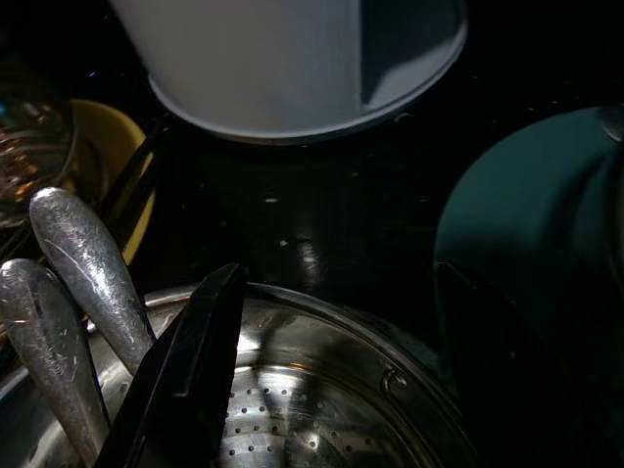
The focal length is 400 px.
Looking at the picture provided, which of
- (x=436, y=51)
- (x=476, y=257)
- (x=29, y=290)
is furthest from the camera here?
(x=436, y=51)

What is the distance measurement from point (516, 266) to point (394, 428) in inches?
3.63

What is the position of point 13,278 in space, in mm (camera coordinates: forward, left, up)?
(109, 82, -12)

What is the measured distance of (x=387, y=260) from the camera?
0.196 meters

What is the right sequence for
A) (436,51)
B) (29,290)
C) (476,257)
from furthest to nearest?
1. (436,51)
2. (476,257)
3. (29,290)

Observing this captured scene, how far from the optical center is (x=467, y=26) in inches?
11.35

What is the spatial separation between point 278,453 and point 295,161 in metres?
0.158

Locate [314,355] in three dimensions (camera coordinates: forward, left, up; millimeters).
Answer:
(141, -1, -43)

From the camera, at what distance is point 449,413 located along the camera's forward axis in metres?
0.107

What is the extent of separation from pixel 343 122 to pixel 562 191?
0.121 metres

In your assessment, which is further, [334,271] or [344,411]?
[334,271]

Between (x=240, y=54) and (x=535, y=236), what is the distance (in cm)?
17.3

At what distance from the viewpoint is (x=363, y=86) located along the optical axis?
237 mm

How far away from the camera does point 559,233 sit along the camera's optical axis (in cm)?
18.0

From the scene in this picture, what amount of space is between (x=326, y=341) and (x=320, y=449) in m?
0.041

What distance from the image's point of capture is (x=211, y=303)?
0.084m

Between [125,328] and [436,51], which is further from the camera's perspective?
[436,51]

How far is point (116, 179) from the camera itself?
223mm

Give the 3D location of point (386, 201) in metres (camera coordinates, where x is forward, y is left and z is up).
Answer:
(0.218, -0.041, 0.018)

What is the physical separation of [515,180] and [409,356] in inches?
5.06

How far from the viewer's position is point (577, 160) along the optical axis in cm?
20.4

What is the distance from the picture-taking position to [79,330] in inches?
4.33
